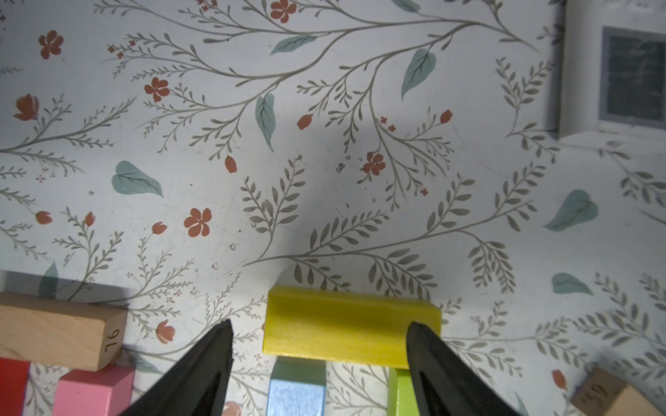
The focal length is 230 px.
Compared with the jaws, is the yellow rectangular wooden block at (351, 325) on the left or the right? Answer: right
